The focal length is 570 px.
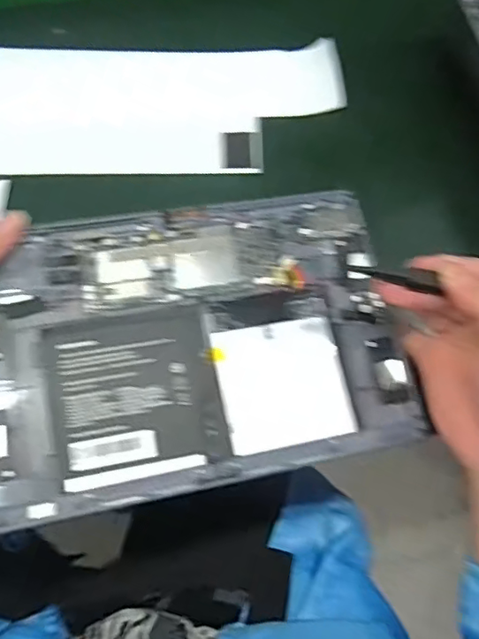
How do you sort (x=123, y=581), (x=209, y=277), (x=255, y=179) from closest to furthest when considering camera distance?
(x=209, y=277)
(x=255, y=179)
(x=123, y=581)

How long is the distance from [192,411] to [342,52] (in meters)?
0.294

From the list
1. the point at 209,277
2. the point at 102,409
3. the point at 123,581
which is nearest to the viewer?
the point at 102,409

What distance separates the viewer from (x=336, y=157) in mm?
439

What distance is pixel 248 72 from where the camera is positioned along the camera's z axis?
1.396ft

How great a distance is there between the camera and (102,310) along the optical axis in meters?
0.332

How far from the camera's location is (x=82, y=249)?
34.0cm

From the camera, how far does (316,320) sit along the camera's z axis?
36.0 centimetres

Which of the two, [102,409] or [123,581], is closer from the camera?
[102,409]

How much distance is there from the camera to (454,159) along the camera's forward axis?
424mm

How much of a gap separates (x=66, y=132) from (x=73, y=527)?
1.248 feet

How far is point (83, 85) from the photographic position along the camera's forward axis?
1.376 ft

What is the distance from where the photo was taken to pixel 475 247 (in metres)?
0.409

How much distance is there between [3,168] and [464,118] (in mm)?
335

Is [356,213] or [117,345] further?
[356,213]

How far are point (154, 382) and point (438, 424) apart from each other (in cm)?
16.6

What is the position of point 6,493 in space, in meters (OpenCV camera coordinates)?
(-0.121, 0.090, 0.295)

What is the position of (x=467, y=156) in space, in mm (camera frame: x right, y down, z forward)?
(164, -118, 420)

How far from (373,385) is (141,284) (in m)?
0.153

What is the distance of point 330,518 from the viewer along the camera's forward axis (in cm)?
53.7

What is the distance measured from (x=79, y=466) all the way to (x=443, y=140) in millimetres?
338

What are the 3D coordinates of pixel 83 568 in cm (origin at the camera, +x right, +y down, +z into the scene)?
(-15.4, 24.4, 56.6)
